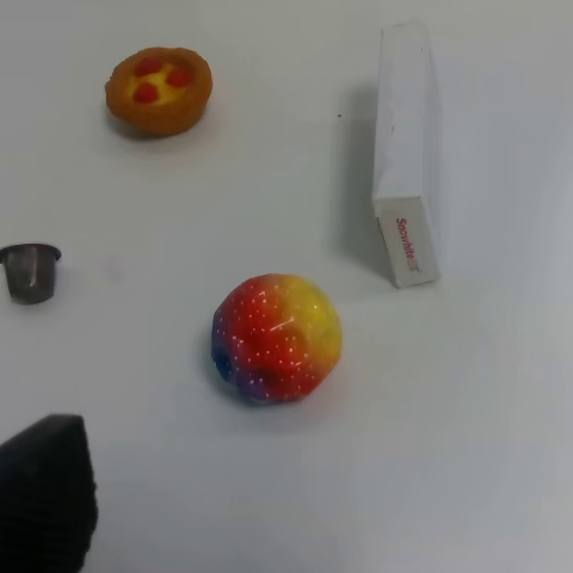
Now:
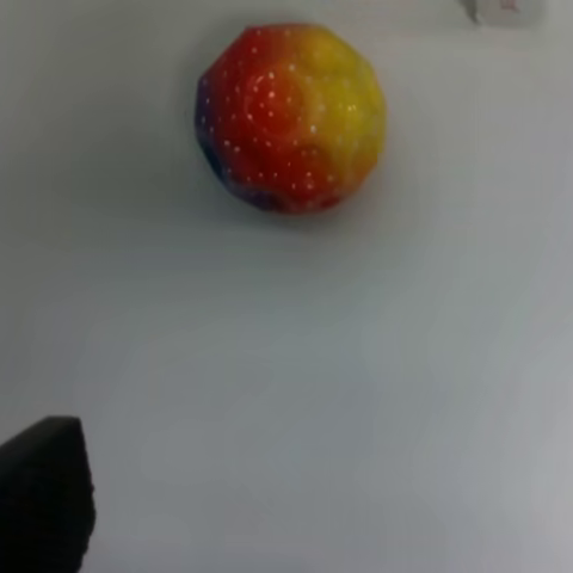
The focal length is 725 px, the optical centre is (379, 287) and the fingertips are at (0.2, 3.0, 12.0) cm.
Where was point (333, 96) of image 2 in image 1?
[304, 301]
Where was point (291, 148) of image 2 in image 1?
[278, 333]
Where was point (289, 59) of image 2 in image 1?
[274, 284]
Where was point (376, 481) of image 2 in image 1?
out of view
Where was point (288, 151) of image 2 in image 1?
[276, 337]
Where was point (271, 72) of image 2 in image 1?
[263, 291]
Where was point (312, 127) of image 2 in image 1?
[291, 318]
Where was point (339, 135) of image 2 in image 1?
[310, 323]
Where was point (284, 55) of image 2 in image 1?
[271, 283]
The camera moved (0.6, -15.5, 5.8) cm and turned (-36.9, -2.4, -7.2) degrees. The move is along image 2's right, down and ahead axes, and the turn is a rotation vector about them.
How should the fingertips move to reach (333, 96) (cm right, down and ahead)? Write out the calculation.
In image 1: (304, 301)
Lens distortion: small
Without the rotation = (304, 301) rotated by (36.9, 2.4, 7.2) degrees = (355, -244)
Parallax in y = -244 - 96 = -340 px
Pixels from centre = -244 - 287 = -531 px
Depth = (focal length * move down - pixels from centre * move ahead) / parallax = (725 * (-15.5) - (-531) * 5.8) / (-340) = (-11237.5 - (-3079.8)) / (-340) = -8157.7 / (-340) = 24.0 cm
Right of the camera = (x - centre x) * depth / focal length = (333 - 379) * 24.0 / 725 = -1.5 cm
Down from the camera = (y - centre y) * depth / focal length = (96 - 287) * 24.0 / 725 = -6.3 cm
Offset = (right, down, depth) - fingertips = (-1.5, -6.3, 24.0) - (0.2, 3.0, 12.0) = (-1.7, -9.3, 12.0) cm
Would the fingertips close on that exact spot? no
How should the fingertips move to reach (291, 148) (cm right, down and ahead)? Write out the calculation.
In image 1: (278, 333)
Lens distortion: small
Without the rotation = (278, 333) rotated by (36.9, 2.4, 7.2) degrees = (321, -201)
Parallax in y = -201 - 148 = -349 px
Pixels from centre = -201 - 287 = -488 px
Depth = (focal length * move down - pixels from centre * move ahead) / parallax = (725 * (-15.5) - (-488) * 5.8) / (-349) = (-11237.5 - (-2830.4)) / (-349) = -8407.1 / (-349) = 24.1 cm
Right of the camera = (x - centre x) * depth / focal length = (291 - 379) * 24.1 / 725 = -2.9 cm
Down from the camera = (y - centre y) * depth / focal length = (148 - 287) * 24.1 / 725 = -4.6 cm
Offset = (right, down, depth) - fingertips = (-2.9, -4.6, 24.1) - (0.2, 3.0, 12.0) = (-3.1, -7.6, 12.1) cm
Would the fingertips close on that exact spot? no
